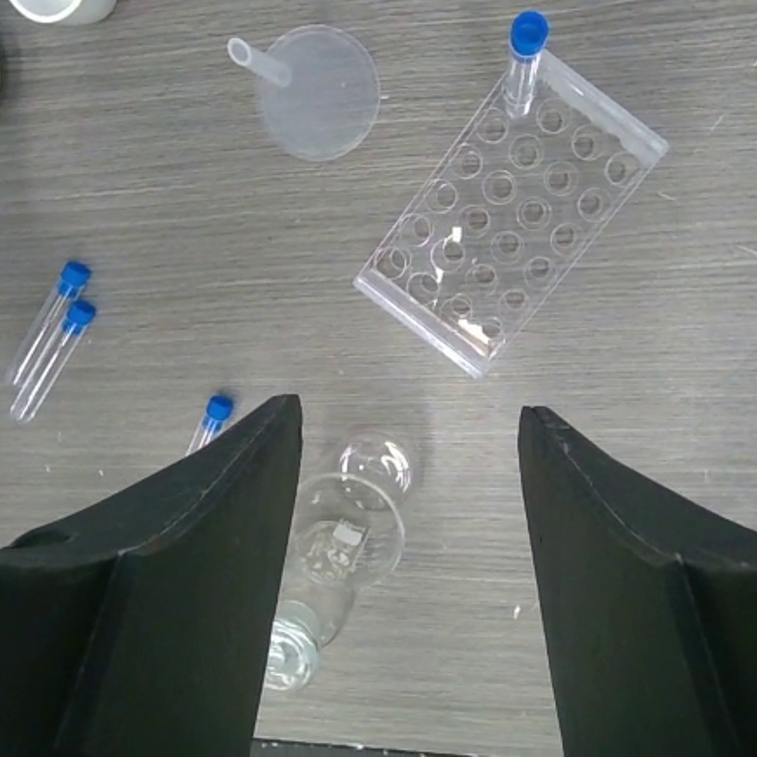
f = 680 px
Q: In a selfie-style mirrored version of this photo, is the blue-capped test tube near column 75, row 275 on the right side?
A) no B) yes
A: B) yes
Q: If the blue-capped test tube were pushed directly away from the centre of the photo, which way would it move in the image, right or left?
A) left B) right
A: A) left
